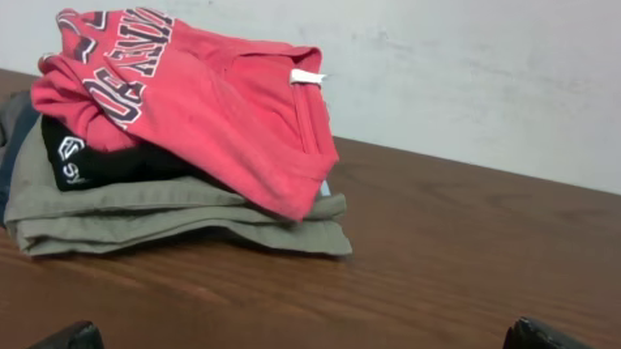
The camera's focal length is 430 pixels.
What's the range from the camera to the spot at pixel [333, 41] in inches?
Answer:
21.7 inches
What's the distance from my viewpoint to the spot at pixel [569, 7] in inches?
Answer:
20.7 inches
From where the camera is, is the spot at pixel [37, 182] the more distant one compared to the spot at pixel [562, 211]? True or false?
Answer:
false
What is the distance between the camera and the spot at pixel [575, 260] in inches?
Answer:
18.4 inches
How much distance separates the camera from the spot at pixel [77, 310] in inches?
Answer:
10.9 inches
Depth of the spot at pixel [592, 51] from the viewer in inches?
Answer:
21.6 inches
